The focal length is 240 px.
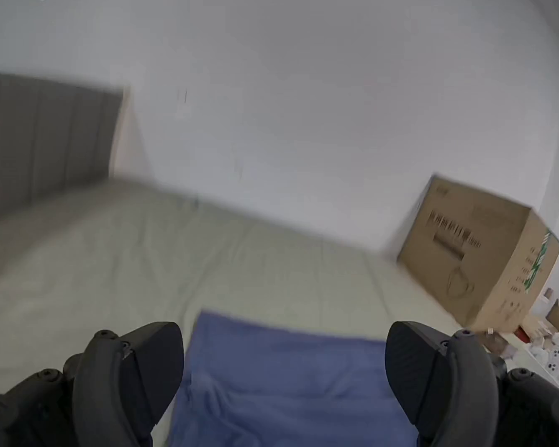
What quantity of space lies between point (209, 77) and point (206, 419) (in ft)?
3.533

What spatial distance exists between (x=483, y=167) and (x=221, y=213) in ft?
4.921

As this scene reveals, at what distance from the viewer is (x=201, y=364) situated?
300 mm

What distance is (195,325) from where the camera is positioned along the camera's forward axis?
0.370 m

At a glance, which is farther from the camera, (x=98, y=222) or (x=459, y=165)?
(x=459, y=165)

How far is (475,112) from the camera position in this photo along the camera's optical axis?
0.945 meters

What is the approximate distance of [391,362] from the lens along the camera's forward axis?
8.9cm

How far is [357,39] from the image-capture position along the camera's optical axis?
2.678 feet

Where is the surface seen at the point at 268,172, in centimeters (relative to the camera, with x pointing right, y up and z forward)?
(-4.8, 21.9, 101.0)

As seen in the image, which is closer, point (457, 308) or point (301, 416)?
point (301, 416)

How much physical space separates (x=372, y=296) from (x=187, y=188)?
0.856 metres

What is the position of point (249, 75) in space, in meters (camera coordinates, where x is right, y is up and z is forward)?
(-0.128, 0.611, 0.861)

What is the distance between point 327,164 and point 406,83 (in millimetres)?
570

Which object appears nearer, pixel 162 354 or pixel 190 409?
pixel 162 354

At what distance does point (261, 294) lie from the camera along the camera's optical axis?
1.728ft

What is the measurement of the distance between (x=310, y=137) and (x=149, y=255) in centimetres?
77.9

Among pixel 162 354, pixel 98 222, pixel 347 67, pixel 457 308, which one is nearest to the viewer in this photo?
pixel 162 354

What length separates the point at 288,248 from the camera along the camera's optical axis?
83.1cm

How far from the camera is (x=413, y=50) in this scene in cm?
83.0

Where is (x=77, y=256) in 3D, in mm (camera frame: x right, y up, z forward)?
(-426, -71, 382)

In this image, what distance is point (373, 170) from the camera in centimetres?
104.1

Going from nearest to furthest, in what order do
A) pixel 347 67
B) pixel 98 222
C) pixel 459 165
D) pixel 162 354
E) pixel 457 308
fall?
pixel 162 354 < pixel 98 222 < pixel 457 308 < pixel 347 67 < pixel 459 165

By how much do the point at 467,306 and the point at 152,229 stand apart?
1.096 m
